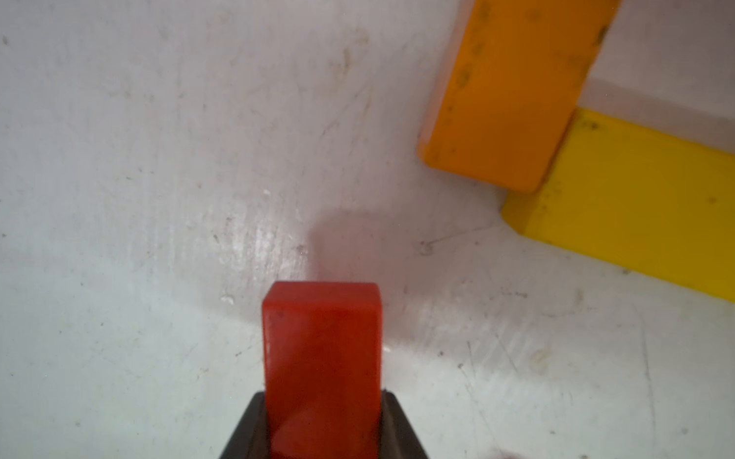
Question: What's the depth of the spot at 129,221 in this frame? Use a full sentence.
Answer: From the look of it, the spot at 129,221 is 10.2 cm from the camera.

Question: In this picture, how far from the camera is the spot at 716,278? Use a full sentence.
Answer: The camera sees the spot at 716,278 at a depth of 9.1 cm.

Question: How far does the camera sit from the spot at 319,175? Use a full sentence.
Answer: The camera sees the spot at 319,175 at a depth of 9.8 cm.

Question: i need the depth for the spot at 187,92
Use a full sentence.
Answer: The camera's distance to the spot at 187,92 comes out to 9.0 cm.

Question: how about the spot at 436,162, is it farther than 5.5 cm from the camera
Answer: Yes.

